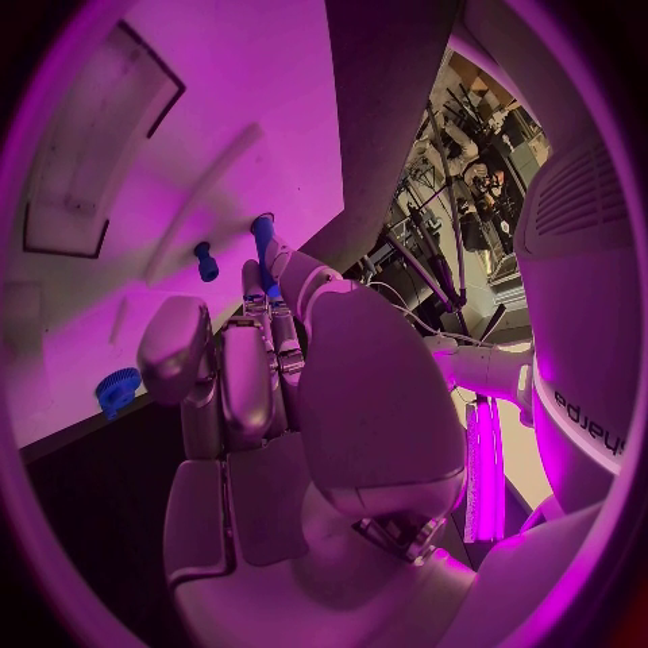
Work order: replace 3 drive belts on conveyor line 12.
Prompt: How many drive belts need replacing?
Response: The work order calls for 3 drive belts.

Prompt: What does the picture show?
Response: A robotic hand under purple light reaches over a pale tabletop holding a few blue parts, with a cluttered room in the background.

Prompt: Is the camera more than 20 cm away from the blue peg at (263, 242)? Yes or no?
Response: No

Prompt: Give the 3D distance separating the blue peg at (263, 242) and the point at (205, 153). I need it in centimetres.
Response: 6 cm

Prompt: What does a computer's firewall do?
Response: Filters network traffic

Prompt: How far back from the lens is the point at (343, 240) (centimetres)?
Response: 35 cm

